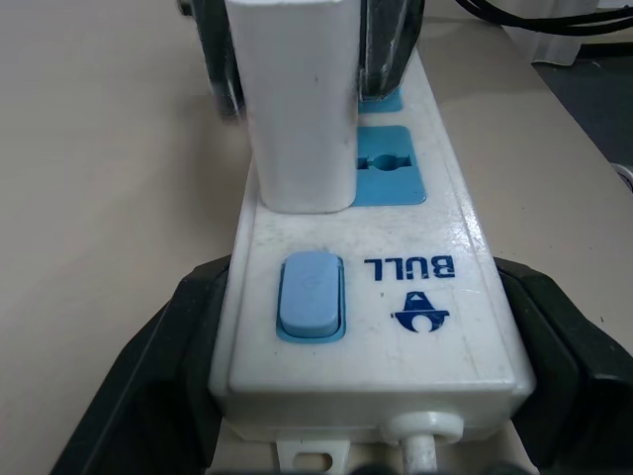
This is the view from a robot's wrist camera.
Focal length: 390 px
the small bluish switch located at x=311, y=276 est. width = 1.1 cm
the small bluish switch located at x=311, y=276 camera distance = 7.7 cm
